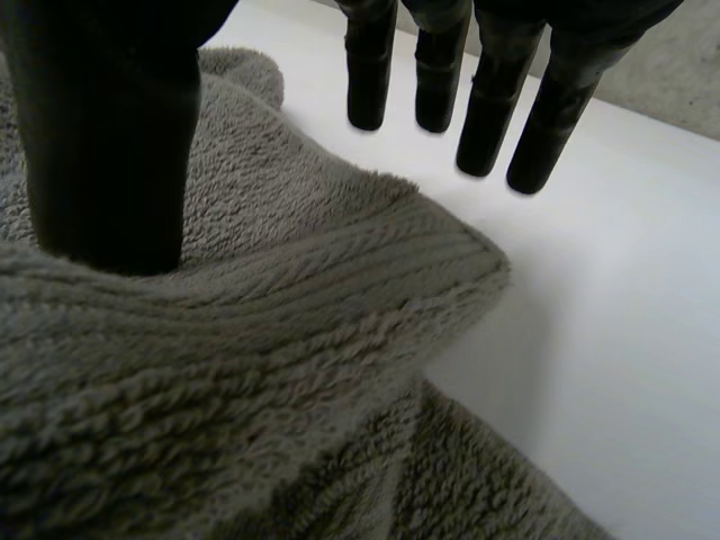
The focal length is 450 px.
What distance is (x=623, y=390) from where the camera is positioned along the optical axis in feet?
0.724

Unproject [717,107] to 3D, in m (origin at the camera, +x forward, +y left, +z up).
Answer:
(0.428, -0.352, 0.155)

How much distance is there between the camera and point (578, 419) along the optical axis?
0.686 ft

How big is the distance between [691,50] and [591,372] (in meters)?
0.388

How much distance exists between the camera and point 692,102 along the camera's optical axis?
43.8cm

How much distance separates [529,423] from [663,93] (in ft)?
1.384

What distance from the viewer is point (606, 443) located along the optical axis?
202mm

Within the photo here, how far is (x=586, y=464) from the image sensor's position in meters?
0.195

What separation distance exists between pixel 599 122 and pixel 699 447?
12.32 inches

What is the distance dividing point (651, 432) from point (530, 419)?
0.190ft

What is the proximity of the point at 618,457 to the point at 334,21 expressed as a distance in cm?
54.6

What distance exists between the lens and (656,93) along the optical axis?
454 millimetres

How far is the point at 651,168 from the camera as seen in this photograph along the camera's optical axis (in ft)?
1.148

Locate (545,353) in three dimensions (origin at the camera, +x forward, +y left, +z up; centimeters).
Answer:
(23.1, -9.9, -4.6)

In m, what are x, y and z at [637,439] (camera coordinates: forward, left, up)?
(0.204, -0.131, -0.081)

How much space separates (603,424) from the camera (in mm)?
208

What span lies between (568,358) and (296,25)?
478mm

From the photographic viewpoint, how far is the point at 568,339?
0.238 metres
